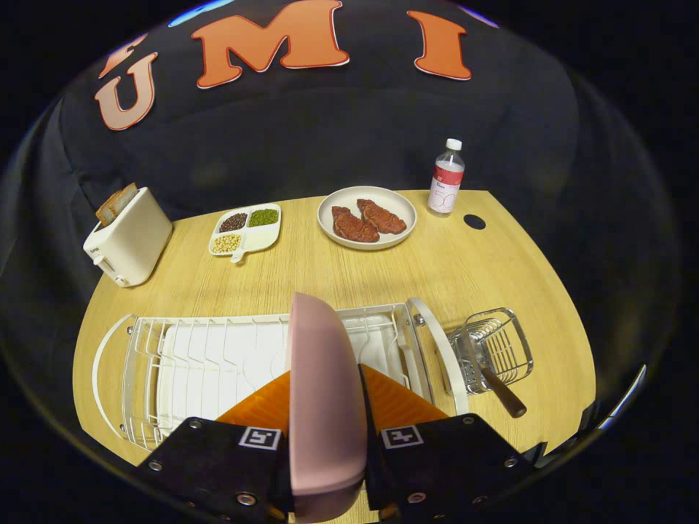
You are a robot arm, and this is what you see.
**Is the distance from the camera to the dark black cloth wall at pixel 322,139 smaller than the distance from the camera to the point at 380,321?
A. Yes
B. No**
B. No

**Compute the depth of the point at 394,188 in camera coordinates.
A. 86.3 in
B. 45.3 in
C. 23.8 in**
C. 23.8 in

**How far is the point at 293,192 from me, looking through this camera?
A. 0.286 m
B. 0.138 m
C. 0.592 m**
C. 0.592 m

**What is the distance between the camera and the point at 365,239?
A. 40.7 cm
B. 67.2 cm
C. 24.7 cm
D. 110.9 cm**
A. 40.7 cm

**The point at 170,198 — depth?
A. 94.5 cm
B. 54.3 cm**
B. 54.3 cm

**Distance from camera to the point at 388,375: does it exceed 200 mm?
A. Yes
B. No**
A. Yes

